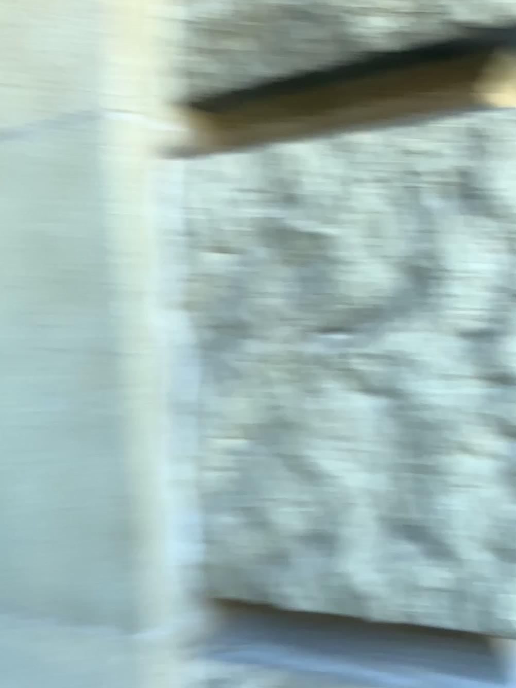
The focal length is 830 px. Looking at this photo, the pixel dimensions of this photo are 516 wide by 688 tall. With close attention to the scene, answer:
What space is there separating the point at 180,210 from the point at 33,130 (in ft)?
0.56

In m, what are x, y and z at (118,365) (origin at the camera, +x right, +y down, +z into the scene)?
(-0.14, 0.02, 0.83)

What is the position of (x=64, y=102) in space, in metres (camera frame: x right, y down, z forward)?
(-0.19, -0.23, 0.83)

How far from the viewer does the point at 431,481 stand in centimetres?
72

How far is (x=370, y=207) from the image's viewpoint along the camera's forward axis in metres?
0.74

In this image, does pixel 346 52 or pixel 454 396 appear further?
pixel 346 52

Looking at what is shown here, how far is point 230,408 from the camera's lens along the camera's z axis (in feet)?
2.66

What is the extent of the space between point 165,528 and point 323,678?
0.71 ft

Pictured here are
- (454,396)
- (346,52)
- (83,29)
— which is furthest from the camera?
(83,29)

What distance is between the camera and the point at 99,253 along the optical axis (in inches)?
32.4

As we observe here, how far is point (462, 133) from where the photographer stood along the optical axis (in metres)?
0.70

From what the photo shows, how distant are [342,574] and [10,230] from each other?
48 cm

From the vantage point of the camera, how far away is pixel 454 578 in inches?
27.8

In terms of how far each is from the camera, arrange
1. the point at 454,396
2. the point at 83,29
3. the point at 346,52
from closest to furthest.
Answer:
the point at 454,396, the point at 346,52, the point at 83,29

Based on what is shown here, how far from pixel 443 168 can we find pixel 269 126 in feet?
0.78

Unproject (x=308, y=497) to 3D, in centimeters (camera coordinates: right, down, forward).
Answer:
(5, 14, 78)

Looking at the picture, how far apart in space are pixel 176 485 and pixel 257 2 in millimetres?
472

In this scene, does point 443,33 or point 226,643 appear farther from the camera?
point 226,643

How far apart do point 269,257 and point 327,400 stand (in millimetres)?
146

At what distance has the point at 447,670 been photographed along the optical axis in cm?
76

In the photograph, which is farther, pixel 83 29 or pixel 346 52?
pixel 83 29

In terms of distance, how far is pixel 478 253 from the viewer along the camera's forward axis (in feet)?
2.26

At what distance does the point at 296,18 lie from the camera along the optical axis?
776 millimetres
